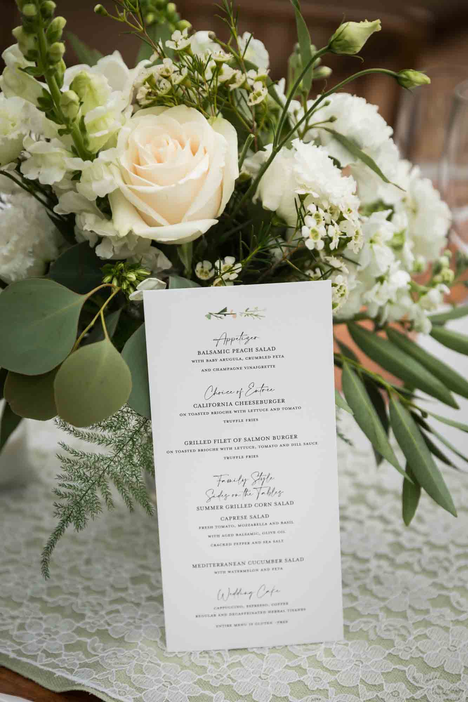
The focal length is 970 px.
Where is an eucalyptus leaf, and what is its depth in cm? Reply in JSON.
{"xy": [419, 456], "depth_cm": 58.3}
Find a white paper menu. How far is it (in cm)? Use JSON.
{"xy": [245, 463], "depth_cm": 55.0}
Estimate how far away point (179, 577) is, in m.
0.56
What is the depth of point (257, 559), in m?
0.56
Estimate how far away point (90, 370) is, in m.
0.50
